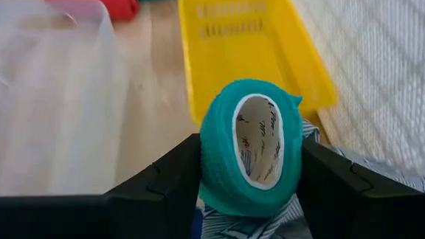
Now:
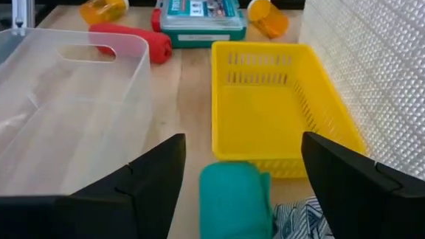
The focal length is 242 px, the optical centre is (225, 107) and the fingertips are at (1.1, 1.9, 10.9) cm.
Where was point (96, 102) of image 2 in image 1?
[67, 74]
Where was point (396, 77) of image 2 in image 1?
[361, 25]
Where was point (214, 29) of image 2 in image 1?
out of view
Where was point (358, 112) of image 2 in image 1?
[328, 59]
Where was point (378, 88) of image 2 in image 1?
[345, 34]
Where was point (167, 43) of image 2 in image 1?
out of view
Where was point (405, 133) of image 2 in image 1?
[366, 79]
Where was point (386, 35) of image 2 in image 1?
out of view
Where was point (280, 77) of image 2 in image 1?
[256, 24]
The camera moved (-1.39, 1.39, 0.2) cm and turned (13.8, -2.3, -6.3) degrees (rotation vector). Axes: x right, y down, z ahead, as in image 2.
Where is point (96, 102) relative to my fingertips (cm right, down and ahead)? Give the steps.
In image 1: (67, 74)
Lens distortion: small, but the point shifts too little to triangulate reliably
Depth by eye ≈ 27.3 cm
Right of the camera ≈ -14.8 cm
Down from the camera ≈ -0.5 cm
From the fingertips = (right, down, depth) - fingertips = (-14.8, -0.5, 27.3) - (1.1, 1.9, 10.9) = (-15.9, -2.4, 16.4) cm
Would closing now pinch that exact spot? no
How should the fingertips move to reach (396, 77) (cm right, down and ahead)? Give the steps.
In image 1: (361, 25)
Lens distortion: small
Without the rotation = (361, 25) rotated by (-13.8, 2.3, 6.3) degrees = (373, 100)
Shift in x = 373 - 396 = -23 px
Pixels from centre = 373 - 225 = 148 px
Depth = (focal length * move right - pixels from centre * move ahead) / shift = (242 * (-1.39) - 148 * 0.2) / (-23) = (-336.38 - 29.6) / (-23) = -365.98 / (-23) = 15.9 cm
Right of the camera ≈ 11.4 cm
Down from the camera ≈ -2.0 cm
From the fingertips = (right, down, depth) - fingertips = (11.4, -2.0, 15.9) - (1.1, 1.9, 10.9) = (10.3, -3.9, 5.0) cm
Would closing now pinch that exact spot? no
